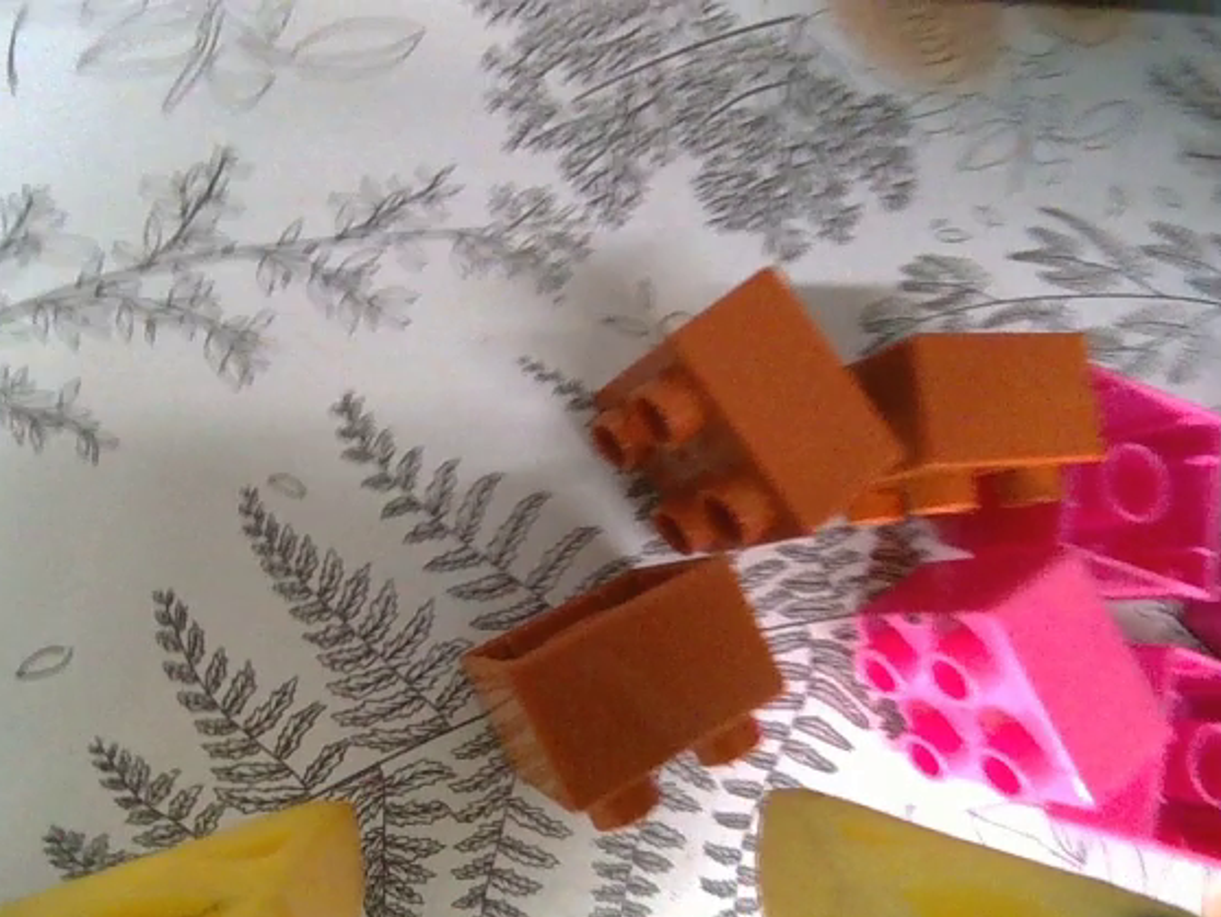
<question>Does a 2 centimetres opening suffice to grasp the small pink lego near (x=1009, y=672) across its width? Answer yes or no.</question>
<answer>No.</answer>
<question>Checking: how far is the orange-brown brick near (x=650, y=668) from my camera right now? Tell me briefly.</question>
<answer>Estimated at 10.1 centimetres.</answer>
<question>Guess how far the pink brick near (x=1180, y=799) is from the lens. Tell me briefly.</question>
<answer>13.5 centimetres from the camera.</answer>
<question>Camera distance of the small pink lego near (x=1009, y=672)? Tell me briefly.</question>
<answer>11.7 centimetres.</answer>
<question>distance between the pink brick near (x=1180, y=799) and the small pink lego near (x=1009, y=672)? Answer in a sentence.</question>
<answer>It's about 4.8 centimetres.</answer>
